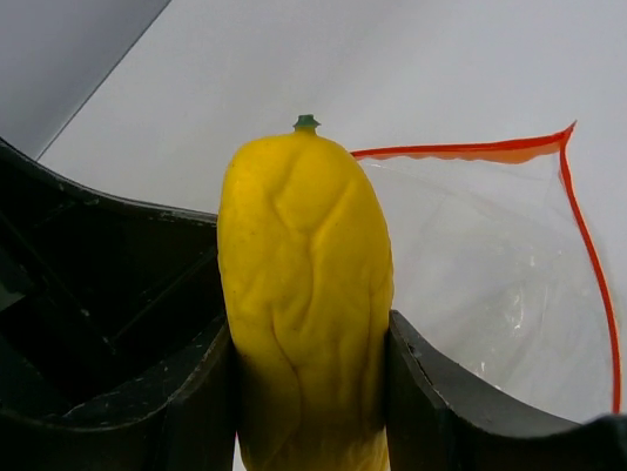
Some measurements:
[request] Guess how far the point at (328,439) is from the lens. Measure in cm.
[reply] 11.5 centimetres
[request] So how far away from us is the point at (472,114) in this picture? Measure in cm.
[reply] 40.5 centimetres
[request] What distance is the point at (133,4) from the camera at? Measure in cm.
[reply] 61.4 centimetres
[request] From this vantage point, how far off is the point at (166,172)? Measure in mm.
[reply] 485 millimetres
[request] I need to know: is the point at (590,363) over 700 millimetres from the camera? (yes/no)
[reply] no
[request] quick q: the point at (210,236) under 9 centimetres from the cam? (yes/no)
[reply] no
